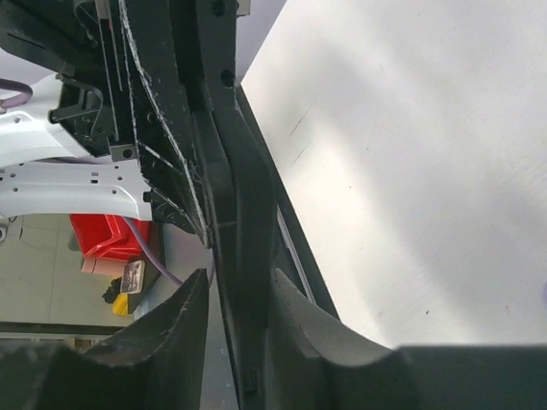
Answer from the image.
- Fingertips to the thin black slab at pixel (248, 285), what's the distance? Use a full sentence.
- The distance from the fingertips to the thin black slab at pixel (248, 285) is 2.5 centimeters.
